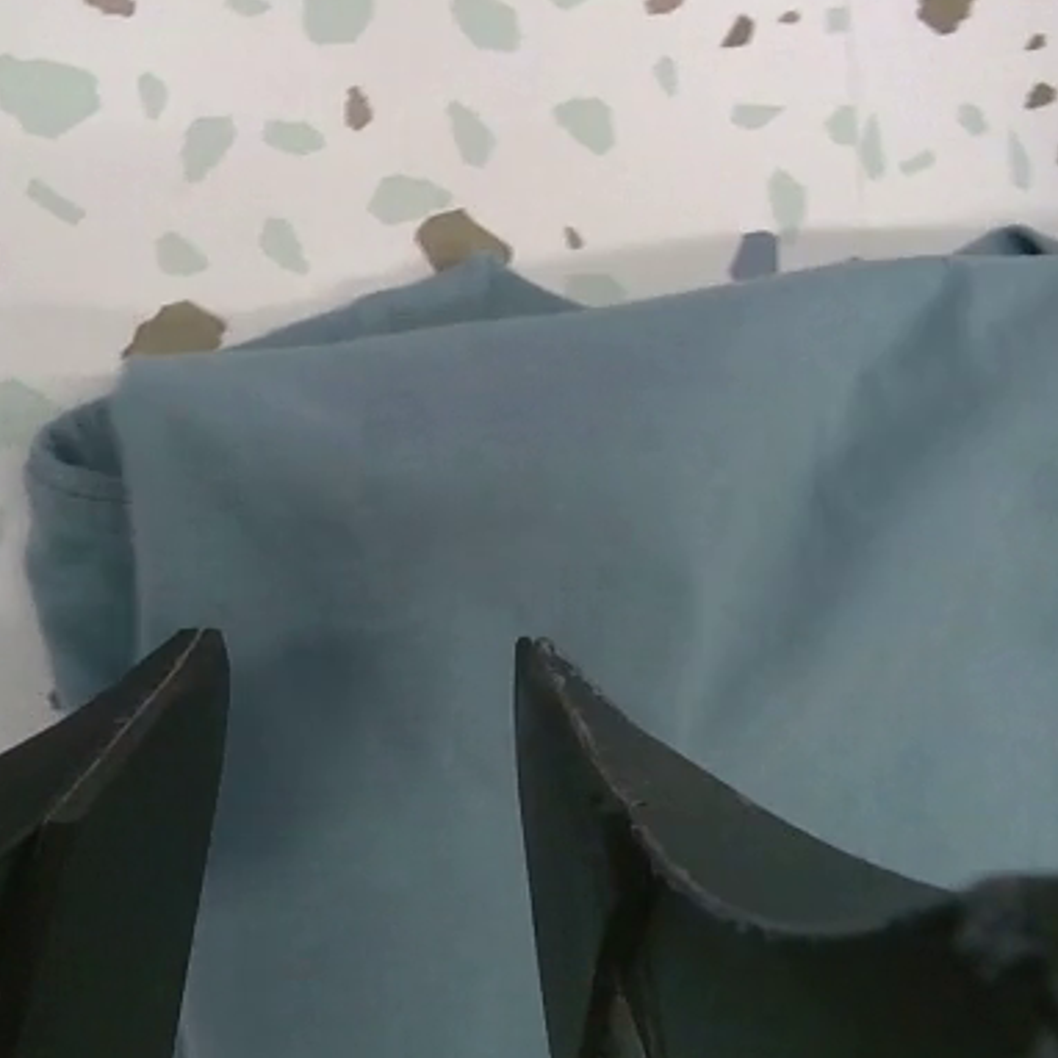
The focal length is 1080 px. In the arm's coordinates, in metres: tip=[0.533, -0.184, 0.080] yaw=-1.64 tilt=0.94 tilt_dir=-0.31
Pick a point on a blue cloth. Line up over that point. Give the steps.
Blue cloth: pixel (743, 527)
Spot straight below the gripper: (319, 639)
Gap right in the picture ~ 0.085 m
Gap up in the picture ~ 0.018 m
Picture right, in the arm's axes = (cos(yaw), sin(yaw)) = (cos(-1.64), sin(-1.64)) = (-0.069, -0.998)
Picture up, in the arm's axes = (-sin(yaw), cos(yaw)) = (0.998, -0.069)
Move = gap right * picture right + gap up * picture up = 0.085 * (-0.069, -0.998) + 0.018 * (0.998, -0.069) = (0.012, -0.086) m
New position = tip + move = (0.533, -0.184) + (0.012, -0.086) = (0.545, -0.270) m
Length of the move = sqrt(0.012**2 + (-0.086)**2) = 0.087 m
Lined up before the move (within 0.02 m)? 0.087 >= 0.02, so no
